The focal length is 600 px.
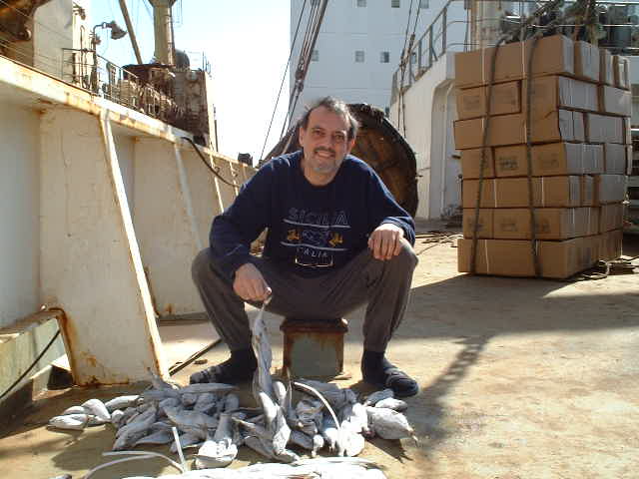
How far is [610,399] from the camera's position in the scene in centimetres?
231

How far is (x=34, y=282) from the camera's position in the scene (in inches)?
102

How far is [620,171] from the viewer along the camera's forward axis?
20.3ft

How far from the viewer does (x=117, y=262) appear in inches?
102

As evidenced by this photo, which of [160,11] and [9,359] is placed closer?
[9,359]

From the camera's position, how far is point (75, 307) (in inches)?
103

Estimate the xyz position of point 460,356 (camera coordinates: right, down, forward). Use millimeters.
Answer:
(698, 580, 2988)

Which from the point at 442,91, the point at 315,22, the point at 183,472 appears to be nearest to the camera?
the point at 183,472

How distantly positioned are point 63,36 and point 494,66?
5927mm

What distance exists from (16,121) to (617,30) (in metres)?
13.2

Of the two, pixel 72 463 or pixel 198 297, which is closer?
pixel 72 463

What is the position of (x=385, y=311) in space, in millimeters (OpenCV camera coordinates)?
(275, 300, 2504)

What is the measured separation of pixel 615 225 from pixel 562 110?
1.95m

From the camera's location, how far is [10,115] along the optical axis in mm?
2447

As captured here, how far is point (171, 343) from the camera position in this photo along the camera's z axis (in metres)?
3.43

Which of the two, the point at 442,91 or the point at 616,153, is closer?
the point at 616,153

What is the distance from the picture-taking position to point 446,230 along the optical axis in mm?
11602

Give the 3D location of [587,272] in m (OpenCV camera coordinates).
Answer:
(2.49, 0.31, 5.62)

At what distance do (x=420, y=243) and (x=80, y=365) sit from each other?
7065mm

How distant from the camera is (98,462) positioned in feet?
5.96

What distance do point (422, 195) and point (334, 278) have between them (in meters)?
14.0

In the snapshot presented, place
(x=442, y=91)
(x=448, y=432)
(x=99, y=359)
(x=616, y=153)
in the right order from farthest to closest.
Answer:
(x=442, y=91) > (x=616, y=153) > (x=99, y=359) > (x=448, y=432)

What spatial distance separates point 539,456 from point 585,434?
0.26 meters
